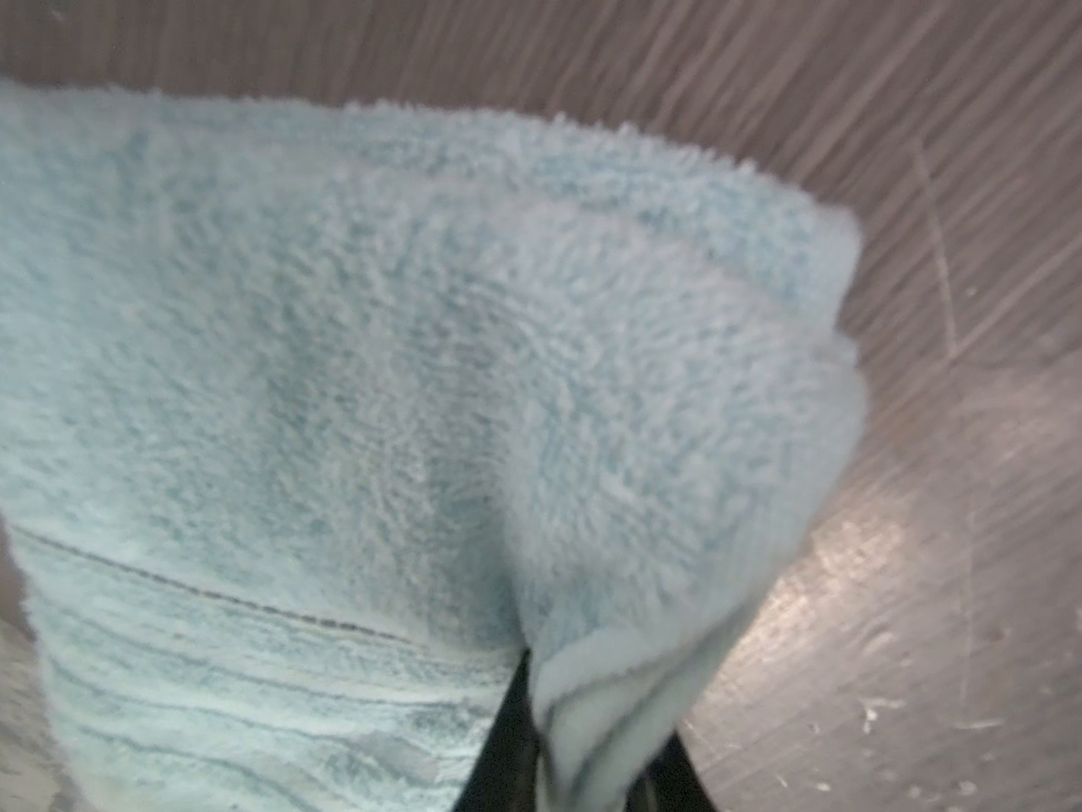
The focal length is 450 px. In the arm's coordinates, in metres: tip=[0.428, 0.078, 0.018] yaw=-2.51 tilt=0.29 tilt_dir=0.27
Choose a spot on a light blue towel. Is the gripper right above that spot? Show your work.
Light blue towel: at (245, 446)
Where the gripper would land: (613, 672)
Error right in the image ~ -0.060 m
Error up in the image ~ 0.048 m
Image right, in the arm's axes = (cos(yaw), sin(yaw)) = (cos(-2.51), sin(-2.51)) = (-0.807, -0.590)
Image up, in the arm's axes = (-sin(yaw), cos(yaw)) = (0.590, -0.807)
Move = error right * image right + error up * image up = -0.060 * (-0.807, -0.590) + 0.048 * (0.590, -0.807) = (0.077, -0.003) m
New position = tip + move = (0.428, 0.078) + (0.077, -0.003) = (0.505, 0.075) m
Distance to move = sqrt(0.077**2 + (-0.003)**2) = 0.077 m
Lined up (within 0.02 m)? 0.077 >= 0.02, so no
